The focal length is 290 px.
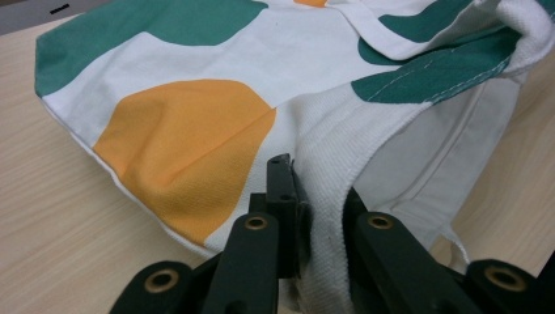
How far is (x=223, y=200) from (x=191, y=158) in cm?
3.5

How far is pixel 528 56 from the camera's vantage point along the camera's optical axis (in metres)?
0.117

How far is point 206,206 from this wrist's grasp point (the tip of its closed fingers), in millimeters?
54

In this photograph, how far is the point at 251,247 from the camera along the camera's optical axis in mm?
64

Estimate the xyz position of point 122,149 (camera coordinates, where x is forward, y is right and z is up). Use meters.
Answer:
(0.179, -0.098, 0.005)

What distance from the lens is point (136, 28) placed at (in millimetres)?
243

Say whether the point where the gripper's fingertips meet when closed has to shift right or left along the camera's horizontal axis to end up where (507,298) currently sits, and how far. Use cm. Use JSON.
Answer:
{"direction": "right", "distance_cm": 3.2}

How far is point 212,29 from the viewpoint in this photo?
250 mm

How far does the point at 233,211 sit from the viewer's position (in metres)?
0.138

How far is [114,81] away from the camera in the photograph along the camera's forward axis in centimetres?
20.2

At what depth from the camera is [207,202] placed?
0.139 metres

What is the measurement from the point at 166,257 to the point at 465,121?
0.267 m

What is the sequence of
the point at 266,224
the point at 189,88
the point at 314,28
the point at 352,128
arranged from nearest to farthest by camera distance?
the point at 266,224 < the point at 352,128 < the point at 189,88 < the point at 314,28

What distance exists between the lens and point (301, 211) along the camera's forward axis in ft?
0.287

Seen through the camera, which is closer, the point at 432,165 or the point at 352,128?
the point at 352,128

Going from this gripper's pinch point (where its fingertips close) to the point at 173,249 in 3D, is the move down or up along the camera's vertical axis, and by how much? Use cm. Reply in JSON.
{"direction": "down", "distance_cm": 5.7}

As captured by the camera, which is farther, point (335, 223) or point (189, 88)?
point (189, 88)

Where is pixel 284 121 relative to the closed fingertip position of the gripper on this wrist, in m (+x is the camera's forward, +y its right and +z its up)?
(0.049, -0.006, 0.028)

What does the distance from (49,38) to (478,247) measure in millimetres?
364

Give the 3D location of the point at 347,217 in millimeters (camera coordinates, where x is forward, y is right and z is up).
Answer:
(80, 20, -17)

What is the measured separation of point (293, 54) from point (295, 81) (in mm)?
34

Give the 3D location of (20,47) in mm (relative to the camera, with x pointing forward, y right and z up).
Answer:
(360, -328, 140)

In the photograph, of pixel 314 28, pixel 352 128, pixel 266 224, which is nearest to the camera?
pixel 266 224

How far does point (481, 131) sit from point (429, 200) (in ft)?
0.316

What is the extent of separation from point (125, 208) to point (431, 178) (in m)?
0.238

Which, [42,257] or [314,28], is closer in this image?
[42,257]

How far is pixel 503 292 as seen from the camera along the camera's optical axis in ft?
0.173
